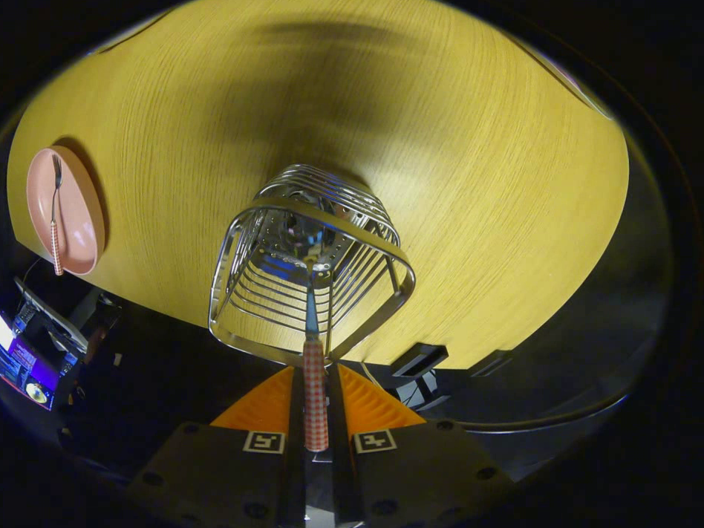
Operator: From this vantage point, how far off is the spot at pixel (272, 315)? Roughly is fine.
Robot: 26 centimetres
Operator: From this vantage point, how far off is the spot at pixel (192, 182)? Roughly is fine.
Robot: 15 centimetres
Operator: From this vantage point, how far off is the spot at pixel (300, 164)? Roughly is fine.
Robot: 15 centimetres
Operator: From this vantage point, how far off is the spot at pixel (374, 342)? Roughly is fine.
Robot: 27 centimetres
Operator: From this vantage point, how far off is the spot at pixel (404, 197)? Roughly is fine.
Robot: 17 centimetres
